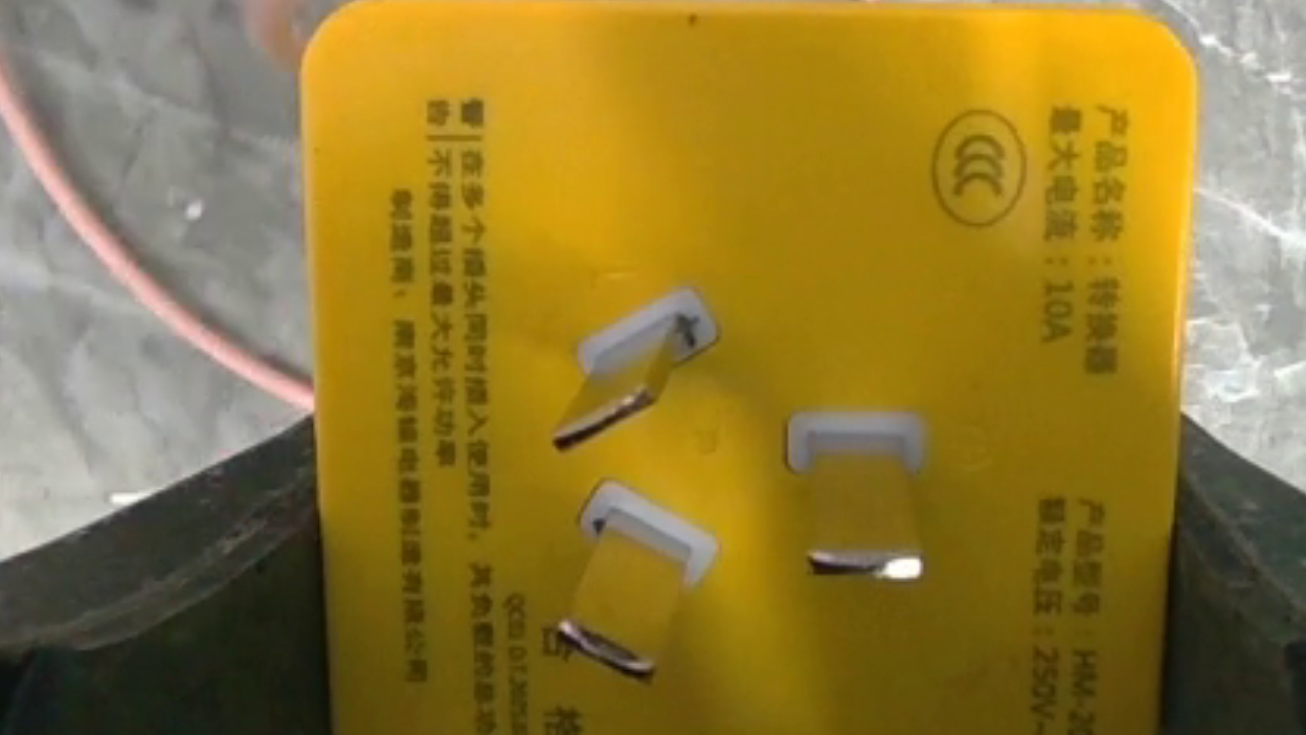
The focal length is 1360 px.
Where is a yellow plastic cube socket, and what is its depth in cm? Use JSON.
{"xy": [893, 174], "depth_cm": 8.9}
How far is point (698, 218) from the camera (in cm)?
8.8
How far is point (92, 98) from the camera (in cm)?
18.6
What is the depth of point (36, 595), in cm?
7.5
